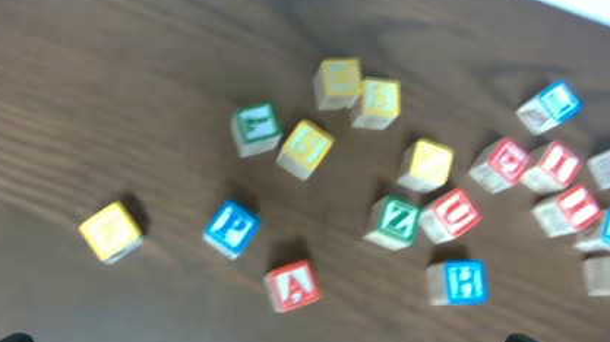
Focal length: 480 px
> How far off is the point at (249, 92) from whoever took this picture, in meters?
It's about 0.405 m away.
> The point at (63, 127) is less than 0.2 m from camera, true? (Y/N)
N
